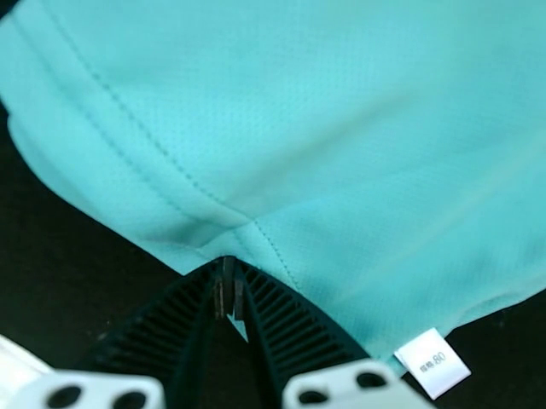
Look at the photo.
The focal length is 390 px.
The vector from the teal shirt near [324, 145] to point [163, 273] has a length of 0.080 m.
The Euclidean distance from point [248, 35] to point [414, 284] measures 0.100 m.
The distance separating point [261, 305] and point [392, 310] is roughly 0.063 m.
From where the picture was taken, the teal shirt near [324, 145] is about 0.116 m away.
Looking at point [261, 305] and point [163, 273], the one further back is point [163, 273].
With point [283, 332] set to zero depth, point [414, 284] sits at 0.048 m.
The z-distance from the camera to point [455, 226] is 0.134 m.
